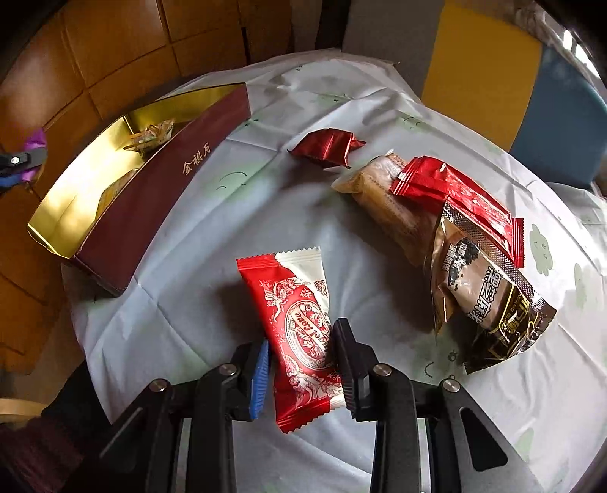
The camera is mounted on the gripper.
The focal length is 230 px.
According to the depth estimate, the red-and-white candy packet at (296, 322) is 10.9 cm from the camera.
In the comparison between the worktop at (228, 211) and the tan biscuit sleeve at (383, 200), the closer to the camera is the tan biscuit sleeve.
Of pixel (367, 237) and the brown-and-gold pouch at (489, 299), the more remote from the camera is pixel (367, 237).
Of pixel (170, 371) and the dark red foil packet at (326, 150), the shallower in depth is pixel (170, 371).
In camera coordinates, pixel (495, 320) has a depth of 8.9 cm.
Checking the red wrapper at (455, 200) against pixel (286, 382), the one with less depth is pixel (286, 382).
